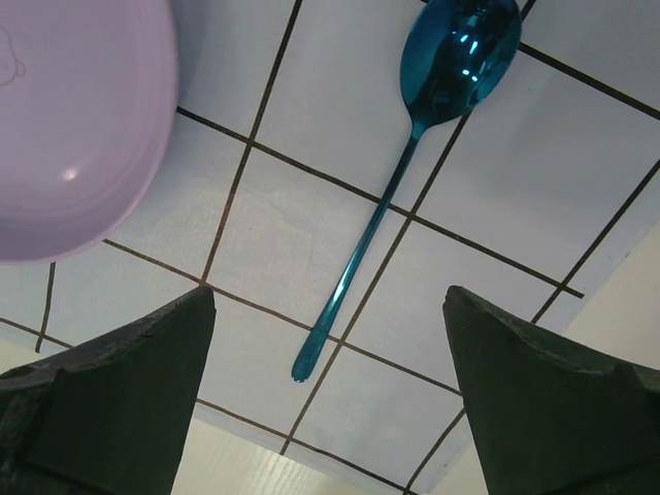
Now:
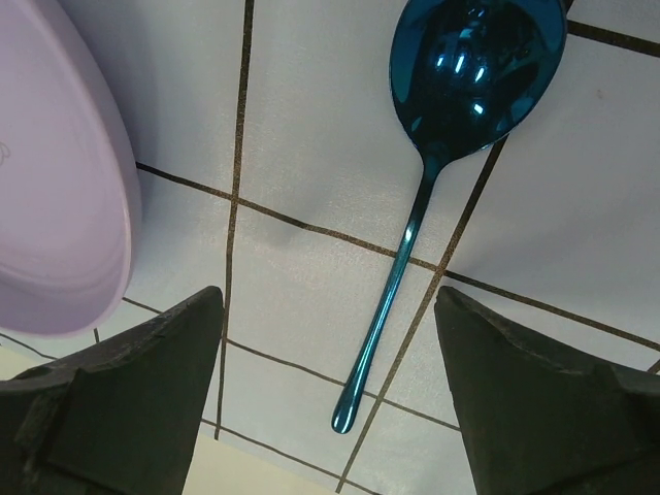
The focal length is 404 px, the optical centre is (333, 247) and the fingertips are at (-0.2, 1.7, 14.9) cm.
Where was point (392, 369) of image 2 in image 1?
[357, 311]
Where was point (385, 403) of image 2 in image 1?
[345, 347]
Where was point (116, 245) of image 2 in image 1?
[116, 178]
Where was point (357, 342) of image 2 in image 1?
[330, 286]
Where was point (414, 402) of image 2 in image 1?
[371, 344]
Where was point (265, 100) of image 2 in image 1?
[298, 61]
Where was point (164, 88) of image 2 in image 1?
[213, 38]
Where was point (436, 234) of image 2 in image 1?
[412, 184]
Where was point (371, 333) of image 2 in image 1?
[345, 276]
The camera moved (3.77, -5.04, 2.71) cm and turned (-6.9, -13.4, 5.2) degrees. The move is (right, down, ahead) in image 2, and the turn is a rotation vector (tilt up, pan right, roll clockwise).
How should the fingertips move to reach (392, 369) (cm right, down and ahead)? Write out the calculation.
In image 1: (357, 311)
Lens distortion: small
Corrected for the turn = (357, 311) rotated by (6.9, 13.4, -5.2) degrees = (458, 256)
Parallax in y = 256 − 369 = -113 px
Pixels from centre = 256 − 247 = 9 px
Depth = (focal length × move down − pixels from centre × move ahead) ÷ parallax = (404 × (-5.04) − 9 × 2.71) ÷ (-113) = (-2036.16 − 24.39) ÷ (-113) = -2060.55 ÷ (-113) = 18.2 cm
Right of the camera = (x − centre x) × depth ÷ focal length = (392 − 333) × 18.2 ÷ 404 = 2.7 cm
Down from the camera = (y − centre y) × depth ÷ focal length = (369 − 247) × 18.2 ÷ 404 = 5.5 cm
Offset = (right, down, depth) − fingertips = (2.7, 5.5, 18.2) − (-0.2, 1.7, 14.9) = (2.9, 3.8, 3.3) cm
Is that point where the fingertips would close? no
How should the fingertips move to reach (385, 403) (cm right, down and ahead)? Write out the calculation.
In image 1: (345, 347)
Lens distortion: small
Corrected for the turn = (345, 347) rotated by (6.9, 13.4, -5.2) degrees = (448, 293)
Parallax in y = 293 − 403 = -110 px
Pixels from centre = 293 − 247 = 46 px
Depth = (focal length × move down − pixels from centre × move ahead) ÷ parallax = (404 × (-5.04) − 46 × 2.71) ÷ (-110) = (-2036.16 − 124.66) ÷ (-110) = -2160.82 ÷ (-110) = 19.6 cm
Right of the camera = (x − centre x) × depth ÷ focal length = (385 − 333) × 19.6 ÷ 404 = 2.5 cm
Down from the camera = (y − centre y) × depth ÷ focal length = (403 − 247) × 19.6 ÷ 404 = 7.6 cm
Offset = (right, down, depth) − fingertips = (2.5, 7.6, 19.6) − (-0.2, 1.7, 14.9) = (2.7, 5.9, 4.7) cm
Is that point where the fingertips would close? no
